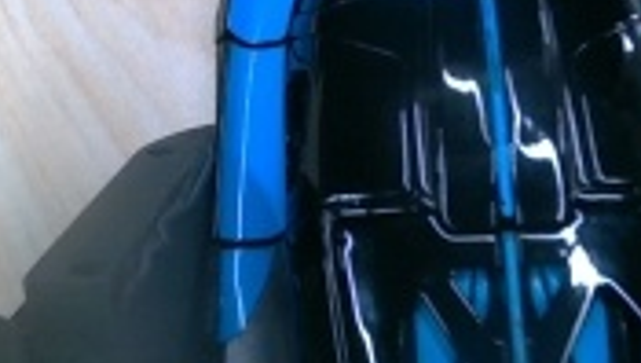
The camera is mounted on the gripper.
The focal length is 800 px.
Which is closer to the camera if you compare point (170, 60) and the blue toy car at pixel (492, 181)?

the blue toy car at pixel (492, 181)

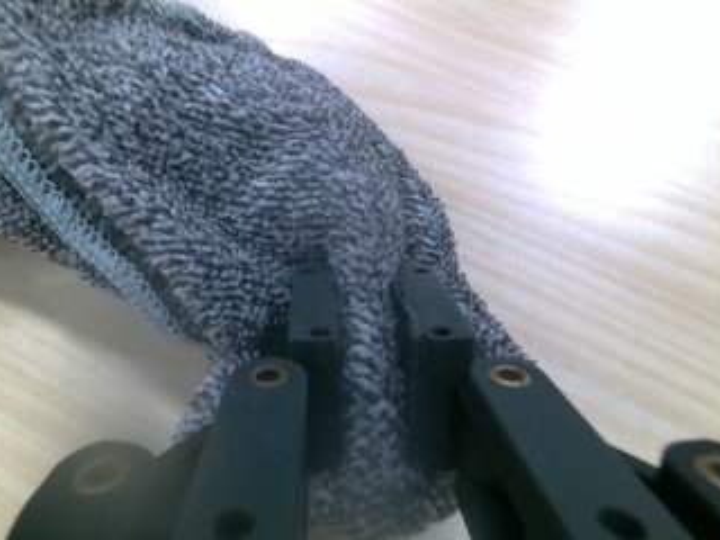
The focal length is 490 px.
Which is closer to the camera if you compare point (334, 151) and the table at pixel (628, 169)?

point (334, 151)

